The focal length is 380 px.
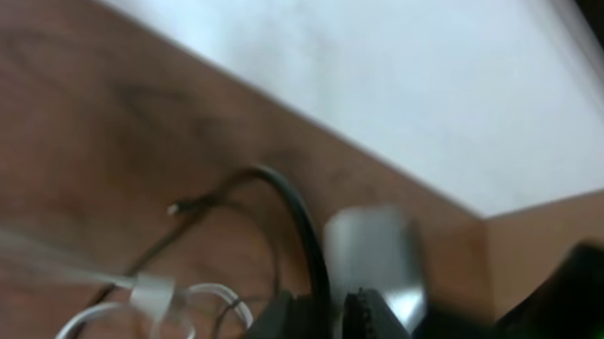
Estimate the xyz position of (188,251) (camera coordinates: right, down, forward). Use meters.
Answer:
(-0.129, 0.094, 0.448)

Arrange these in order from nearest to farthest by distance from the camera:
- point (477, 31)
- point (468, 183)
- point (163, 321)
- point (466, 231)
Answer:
point (163, 321), point (477, 31), point (468, 183), point (466, 231)

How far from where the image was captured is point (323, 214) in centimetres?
60.4

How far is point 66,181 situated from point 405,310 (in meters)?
0.39

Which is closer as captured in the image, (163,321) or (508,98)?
(163,321)

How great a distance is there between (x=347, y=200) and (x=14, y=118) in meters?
0.46

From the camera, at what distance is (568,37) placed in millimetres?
456

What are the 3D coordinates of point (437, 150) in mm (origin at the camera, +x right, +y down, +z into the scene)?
(256, -37, 707)

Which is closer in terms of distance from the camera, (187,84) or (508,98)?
(187,84)

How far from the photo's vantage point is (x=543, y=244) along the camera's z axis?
84.5 centimetres

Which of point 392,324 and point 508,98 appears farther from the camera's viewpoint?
point 508,98

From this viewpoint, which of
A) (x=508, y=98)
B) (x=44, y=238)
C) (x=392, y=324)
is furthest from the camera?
(x=508, y=98)

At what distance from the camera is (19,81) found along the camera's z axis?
0.39 metres

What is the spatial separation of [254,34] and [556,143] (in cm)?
55.4

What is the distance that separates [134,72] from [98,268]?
0.23 meters

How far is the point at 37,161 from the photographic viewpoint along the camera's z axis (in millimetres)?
379

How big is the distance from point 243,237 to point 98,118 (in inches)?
8.46

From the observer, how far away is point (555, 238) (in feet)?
2.72

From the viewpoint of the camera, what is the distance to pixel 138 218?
42.2cm

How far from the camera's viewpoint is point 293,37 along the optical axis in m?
0.49

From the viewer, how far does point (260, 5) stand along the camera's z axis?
0.46 m

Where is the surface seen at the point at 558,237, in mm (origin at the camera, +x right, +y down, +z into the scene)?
(583, 154, 823)

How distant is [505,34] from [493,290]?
0.68m
